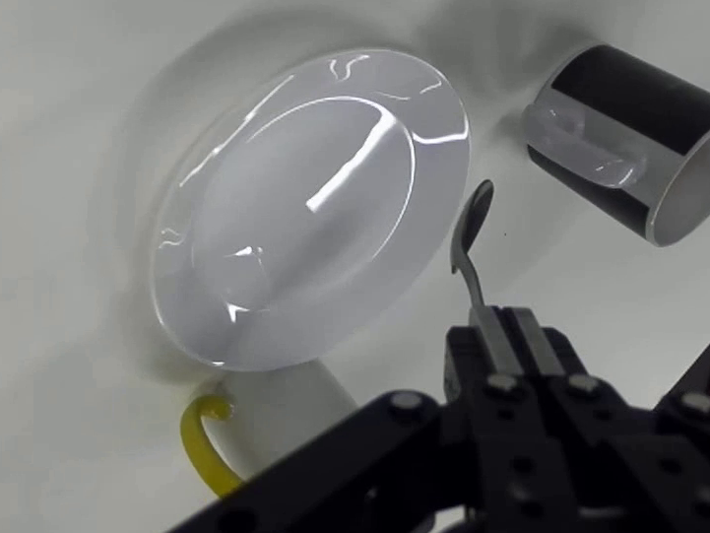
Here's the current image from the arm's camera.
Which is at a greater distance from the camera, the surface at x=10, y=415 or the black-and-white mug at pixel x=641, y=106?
The black-and-white mug at pixel x=641, y=106 lies farther out.
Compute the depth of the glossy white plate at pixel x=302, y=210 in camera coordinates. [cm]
I'd estimate 34.7 centimeters.
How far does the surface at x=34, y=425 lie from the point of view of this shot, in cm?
Depth: 33.2 centimeters.
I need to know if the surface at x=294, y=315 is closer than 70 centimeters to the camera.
yes
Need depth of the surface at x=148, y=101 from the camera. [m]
It's about 0.267 meters away.
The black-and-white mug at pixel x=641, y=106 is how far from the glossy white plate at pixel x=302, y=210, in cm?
Roughly 19.6 centimeters.
